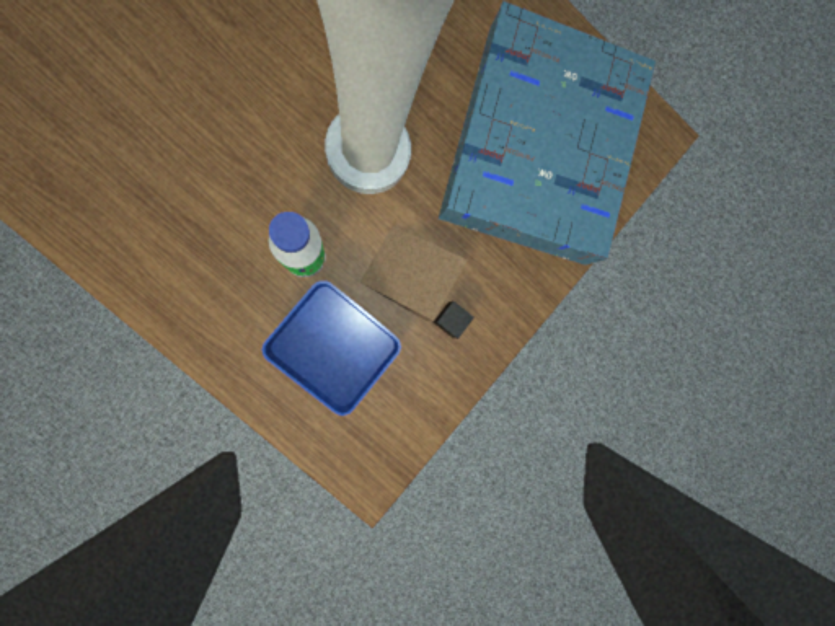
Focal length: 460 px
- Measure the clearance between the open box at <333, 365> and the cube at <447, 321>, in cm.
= 4.6
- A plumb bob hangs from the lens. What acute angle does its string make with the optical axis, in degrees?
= 9
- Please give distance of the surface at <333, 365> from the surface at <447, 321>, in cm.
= 12.9
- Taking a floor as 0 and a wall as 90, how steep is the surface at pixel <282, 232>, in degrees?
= 0
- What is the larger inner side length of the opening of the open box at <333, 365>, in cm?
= 10.2
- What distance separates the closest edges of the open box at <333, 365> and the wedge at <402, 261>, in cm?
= 2.3
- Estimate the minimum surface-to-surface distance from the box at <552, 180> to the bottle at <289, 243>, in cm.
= 12.9
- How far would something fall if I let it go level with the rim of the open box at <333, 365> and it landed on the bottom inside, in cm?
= 4.1
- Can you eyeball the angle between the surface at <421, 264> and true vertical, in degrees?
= 64
